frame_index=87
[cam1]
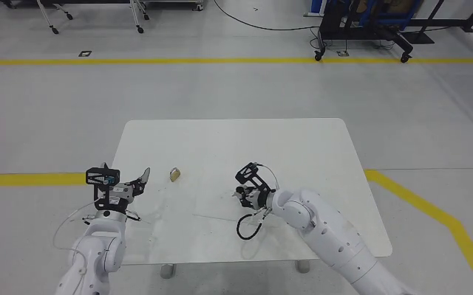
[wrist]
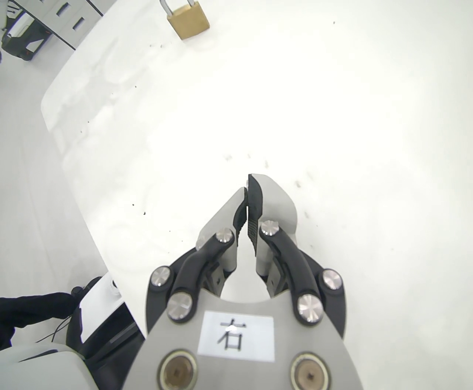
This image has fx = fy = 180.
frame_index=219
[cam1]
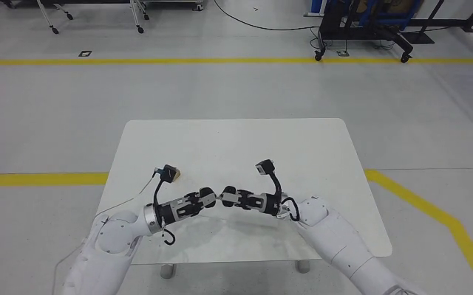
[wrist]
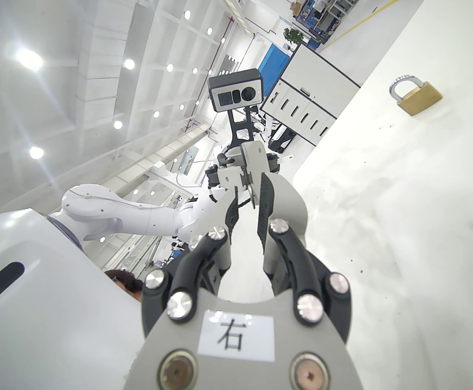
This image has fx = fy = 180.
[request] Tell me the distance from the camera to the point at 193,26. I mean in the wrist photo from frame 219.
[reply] 426.6 cm
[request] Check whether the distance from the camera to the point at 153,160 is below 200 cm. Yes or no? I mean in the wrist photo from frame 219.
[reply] No
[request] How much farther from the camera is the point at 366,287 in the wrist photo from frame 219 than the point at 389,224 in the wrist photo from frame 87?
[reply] 6.5 cm
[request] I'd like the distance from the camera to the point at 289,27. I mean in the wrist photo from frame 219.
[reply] 515.9 cm
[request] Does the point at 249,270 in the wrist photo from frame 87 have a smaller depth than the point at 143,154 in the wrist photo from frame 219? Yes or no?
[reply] Yes
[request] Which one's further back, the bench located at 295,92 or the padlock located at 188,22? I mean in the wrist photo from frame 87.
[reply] The padlock
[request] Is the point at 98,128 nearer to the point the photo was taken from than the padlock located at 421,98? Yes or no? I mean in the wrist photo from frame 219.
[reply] No
